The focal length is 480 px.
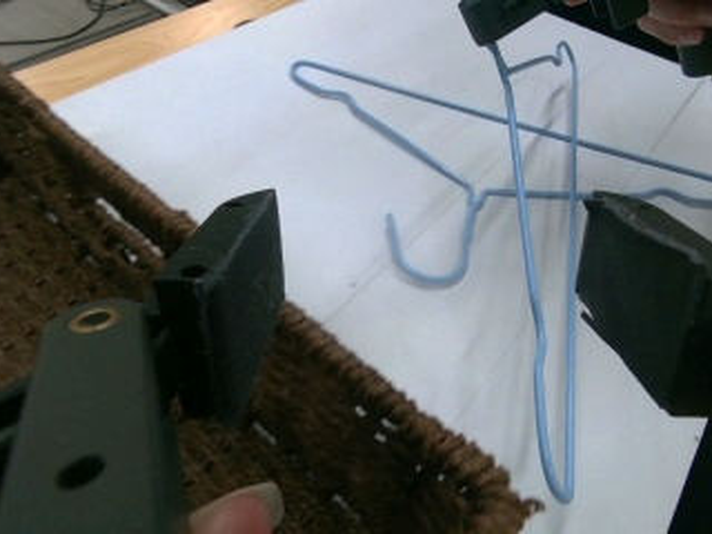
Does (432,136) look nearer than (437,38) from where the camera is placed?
Yes

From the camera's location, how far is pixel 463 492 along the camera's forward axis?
0.123 m

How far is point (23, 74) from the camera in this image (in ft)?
1.496

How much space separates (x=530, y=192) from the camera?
353mm

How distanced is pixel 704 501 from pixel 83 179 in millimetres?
328

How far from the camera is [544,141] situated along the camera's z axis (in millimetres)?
393

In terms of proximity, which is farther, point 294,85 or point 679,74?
point 679,74

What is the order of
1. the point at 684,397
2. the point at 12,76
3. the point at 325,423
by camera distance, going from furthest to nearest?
1. the point at 12,76
2. the point at 325,423
3. the point at 684,397

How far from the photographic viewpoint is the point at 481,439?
0.240m

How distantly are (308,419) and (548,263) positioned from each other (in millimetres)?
206

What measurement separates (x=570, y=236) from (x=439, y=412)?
166mm

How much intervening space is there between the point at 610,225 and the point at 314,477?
0.602 ft

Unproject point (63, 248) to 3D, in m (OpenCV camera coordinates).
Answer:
(-0.175, -0.011, 0.305)

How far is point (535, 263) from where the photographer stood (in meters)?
0.312

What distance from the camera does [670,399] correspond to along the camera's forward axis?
80 mm

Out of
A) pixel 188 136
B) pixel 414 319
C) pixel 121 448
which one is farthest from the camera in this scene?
pixel 188 136

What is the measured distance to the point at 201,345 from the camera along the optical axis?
8.0 centimetres

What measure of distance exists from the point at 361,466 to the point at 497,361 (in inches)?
5.03

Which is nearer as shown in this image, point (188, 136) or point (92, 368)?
point (92, 368)

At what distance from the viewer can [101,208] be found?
0.819 feet

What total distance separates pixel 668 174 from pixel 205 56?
1.367 feet

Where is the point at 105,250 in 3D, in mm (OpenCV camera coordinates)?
(-123, -8, 249)

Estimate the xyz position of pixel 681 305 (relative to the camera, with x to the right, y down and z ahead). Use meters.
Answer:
(0.054, 0.007, 0.075)
